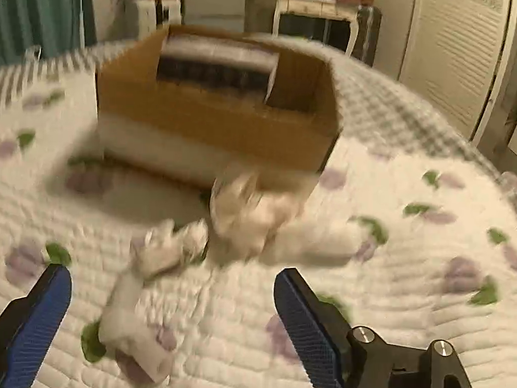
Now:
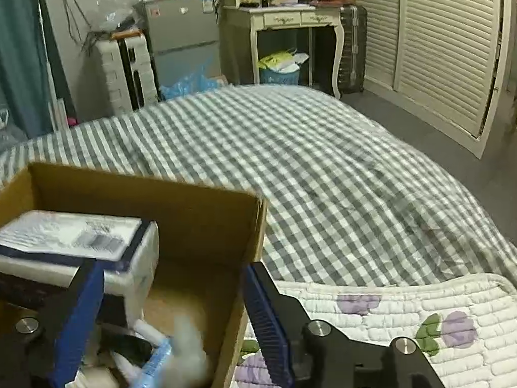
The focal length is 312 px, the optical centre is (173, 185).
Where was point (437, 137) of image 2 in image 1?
hidden
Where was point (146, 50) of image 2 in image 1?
[179, 13]
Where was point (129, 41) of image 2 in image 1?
[165, 2]
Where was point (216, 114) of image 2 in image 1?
hidden
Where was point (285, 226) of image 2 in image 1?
hidden
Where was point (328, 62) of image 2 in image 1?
hidden
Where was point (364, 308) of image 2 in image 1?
[385, 157]
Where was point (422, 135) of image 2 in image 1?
hidden
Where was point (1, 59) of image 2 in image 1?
[36, 3]
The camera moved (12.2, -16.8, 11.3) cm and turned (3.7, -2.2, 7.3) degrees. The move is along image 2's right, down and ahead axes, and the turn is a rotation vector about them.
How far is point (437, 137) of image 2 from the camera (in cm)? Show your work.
Match in image 1: hidden, so can't triangulate
Estimated depth ≈ 144.9 cm
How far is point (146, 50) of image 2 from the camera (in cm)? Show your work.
Match in image 1: (179, 13)
Lens distortion: too large to triangulate
Estimated depth ≈ 154.9 cm
